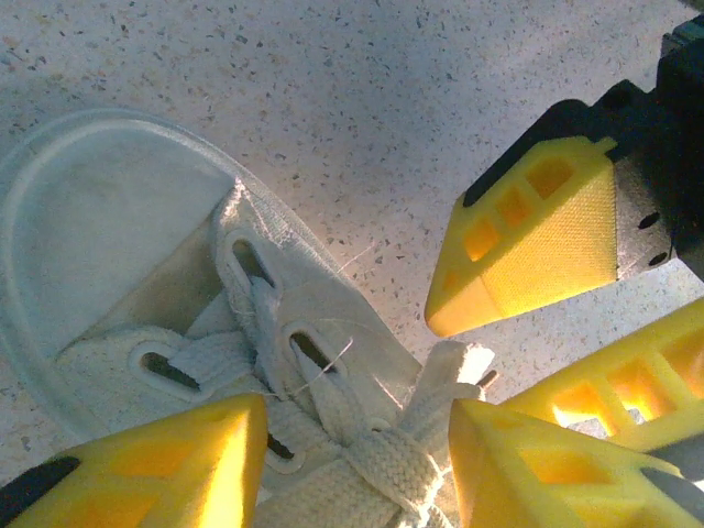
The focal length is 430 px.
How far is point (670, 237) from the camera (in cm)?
12.1
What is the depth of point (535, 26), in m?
0.266
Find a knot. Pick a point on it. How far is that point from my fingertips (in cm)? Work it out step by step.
Where the fingertips would meet: at (357, 420), depth ~ 9.3 cm
Knot: at (387, 457), depth ~ 10.1 cm
Ahead = object depth - fingertip depth = 10.1 - 9.3 = 0.8 cm
Right of the fingertips ~ 0.7 cm
Down from the fingertips ~ 1.1 cm
Total distance = sqrt(ahead**2 + right**2 + down**2) = sqrt(0.8**2 + 0.7**2 + 1.1**2) = 1.5 cm
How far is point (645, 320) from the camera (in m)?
0.298
